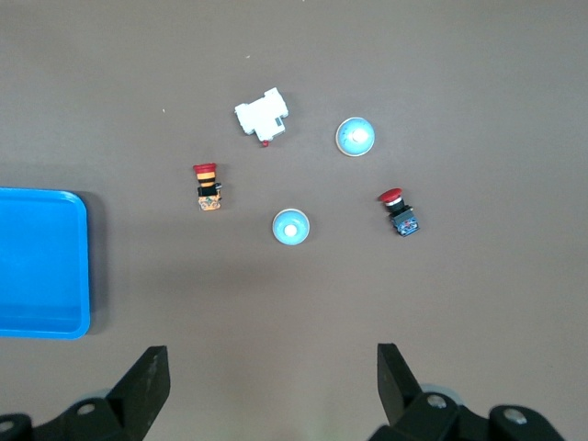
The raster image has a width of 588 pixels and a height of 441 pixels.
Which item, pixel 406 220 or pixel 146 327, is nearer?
pixel 406 220

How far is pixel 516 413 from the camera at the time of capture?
95 millimetres

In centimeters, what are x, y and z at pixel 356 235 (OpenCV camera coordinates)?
(10.5, 2.4, 62.7)

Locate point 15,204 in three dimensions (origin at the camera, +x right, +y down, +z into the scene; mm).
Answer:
(-492, -31, 617)

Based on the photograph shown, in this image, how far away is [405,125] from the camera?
598mm

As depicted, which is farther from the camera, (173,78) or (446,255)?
(446,255)

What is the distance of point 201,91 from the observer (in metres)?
0.590

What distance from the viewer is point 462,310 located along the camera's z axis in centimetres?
64.7

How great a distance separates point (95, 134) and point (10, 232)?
0.236 m

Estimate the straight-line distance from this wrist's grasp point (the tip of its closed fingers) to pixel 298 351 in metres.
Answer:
0.529

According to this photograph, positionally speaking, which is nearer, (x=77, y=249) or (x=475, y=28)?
(x=475, y=28)

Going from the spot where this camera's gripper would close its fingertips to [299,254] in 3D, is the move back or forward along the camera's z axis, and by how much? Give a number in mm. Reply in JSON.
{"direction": "forward", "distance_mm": 469}

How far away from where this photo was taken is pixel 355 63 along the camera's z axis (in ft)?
1.914

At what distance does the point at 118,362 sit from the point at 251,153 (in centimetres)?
46.3

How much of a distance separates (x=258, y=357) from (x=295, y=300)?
0.131 m

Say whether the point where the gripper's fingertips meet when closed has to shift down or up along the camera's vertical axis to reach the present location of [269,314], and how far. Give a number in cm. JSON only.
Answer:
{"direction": "down", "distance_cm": 11.0}

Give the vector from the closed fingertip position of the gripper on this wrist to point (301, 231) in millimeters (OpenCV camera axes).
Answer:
(20, -45, 430)

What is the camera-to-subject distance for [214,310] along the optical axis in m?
0.648

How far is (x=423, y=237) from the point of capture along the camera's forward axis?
24.68 inches

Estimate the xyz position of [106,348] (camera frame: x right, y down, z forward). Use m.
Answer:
(-0.356, 0.237, 0.660)

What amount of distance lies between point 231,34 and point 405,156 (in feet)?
1.154

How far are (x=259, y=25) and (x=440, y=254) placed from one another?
1.631 ft

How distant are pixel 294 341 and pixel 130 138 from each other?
0.462 meters

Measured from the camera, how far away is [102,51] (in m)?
0.580

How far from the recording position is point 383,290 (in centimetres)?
64.2
